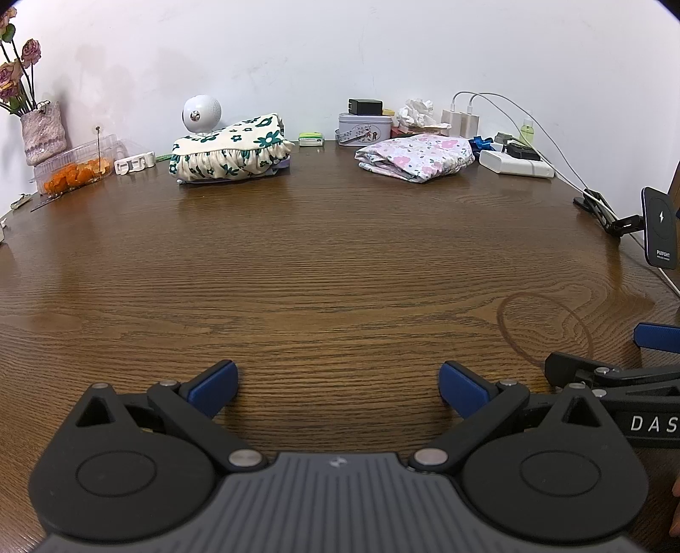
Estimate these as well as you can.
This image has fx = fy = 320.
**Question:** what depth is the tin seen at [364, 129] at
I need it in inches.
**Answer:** Approximately 22.6 in

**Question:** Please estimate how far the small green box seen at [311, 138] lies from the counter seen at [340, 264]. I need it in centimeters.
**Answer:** Approximately 44.7 cm

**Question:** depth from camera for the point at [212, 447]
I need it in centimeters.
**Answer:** Approximately 6.2 cm

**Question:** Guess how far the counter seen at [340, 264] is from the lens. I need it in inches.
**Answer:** Approximately 9.6 in

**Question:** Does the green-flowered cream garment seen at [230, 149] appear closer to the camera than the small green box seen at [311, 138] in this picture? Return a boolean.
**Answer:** True

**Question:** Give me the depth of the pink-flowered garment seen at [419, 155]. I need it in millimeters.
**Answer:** Approximately 412 mm

